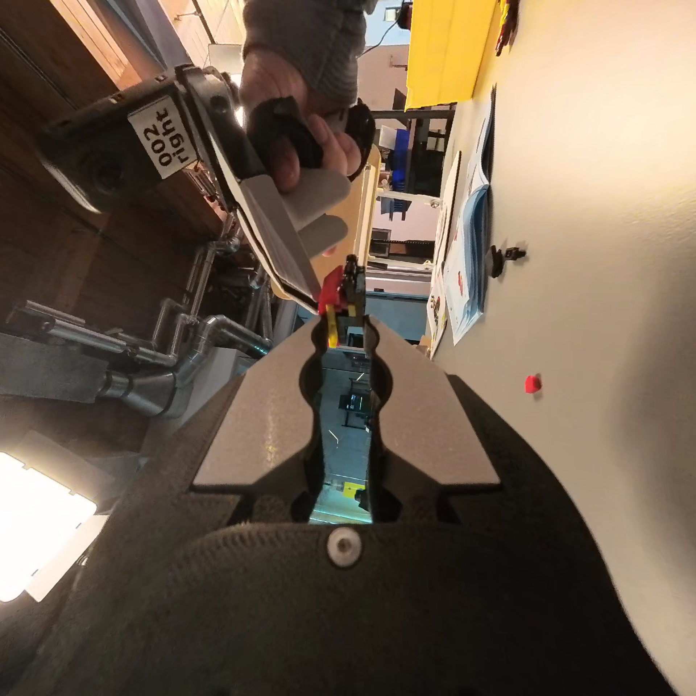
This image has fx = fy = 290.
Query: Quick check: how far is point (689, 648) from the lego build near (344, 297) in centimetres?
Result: 13.0
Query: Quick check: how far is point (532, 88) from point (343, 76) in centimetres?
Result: 13.3
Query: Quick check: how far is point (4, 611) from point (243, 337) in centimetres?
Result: 246.0
